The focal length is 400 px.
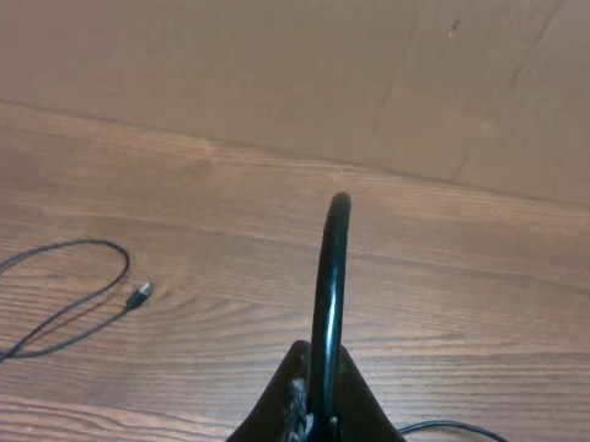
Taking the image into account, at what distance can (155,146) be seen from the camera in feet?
1.904

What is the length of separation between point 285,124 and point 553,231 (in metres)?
0.431

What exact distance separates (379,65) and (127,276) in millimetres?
384

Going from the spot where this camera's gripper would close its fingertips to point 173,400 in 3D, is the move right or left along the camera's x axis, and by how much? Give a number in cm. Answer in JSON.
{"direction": "left", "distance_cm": 11.7}

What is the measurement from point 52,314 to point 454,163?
542 mm

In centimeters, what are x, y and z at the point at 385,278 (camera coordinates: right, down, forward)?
(11.2, 7.0, 48.5)

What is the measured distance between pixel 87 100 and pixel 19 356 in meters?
0.355

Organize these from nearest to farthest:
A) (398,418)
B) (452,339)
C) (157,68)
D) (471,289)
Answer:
(398,418), (452,339), (471,289), (157,68)

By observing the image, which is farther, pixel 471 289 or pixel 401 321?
pixel 471 289

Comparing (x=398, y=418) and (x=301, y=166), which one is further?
(x=301, y=166)

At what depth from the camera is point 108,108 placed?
23.02 inches

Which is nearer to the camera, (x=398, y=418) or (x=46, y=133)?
(x=398, y=418)

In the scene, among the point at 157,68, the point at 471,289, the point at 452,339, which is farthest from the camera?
the point at 157,68

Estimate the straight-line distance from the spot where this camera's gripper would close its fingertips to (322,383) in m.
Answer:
0.023

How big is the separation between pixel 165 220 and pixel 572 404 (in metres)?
0.511

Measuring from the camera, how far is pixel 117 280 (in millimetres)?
433

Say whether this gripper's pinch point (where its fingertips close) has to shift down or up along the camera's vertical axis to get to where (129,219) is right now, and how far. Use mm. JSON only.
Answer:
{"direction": "up", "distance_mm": 36}

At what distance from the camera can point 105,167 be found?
0.543 m

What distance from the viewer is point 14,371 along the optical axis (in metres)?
0.376

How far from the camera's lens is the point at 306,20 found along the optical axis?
0.456 m

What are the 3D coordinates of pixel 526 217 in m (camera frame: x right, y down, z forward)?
(0.354, -0.005, 0.583)

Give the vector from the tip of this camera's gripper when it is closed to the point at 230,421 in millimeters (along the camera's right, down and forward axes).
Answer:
(-65, 150, 273)

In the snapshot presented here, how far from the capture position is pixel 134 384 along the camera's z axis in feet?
1.246

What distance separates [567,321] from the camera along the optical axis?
476mm

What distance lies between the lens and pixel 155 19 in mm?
480

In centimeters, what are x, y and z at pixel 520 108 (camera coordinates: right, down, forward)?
(29.7, -14.8, 50.2)

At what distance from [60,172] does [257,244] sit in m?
0.271
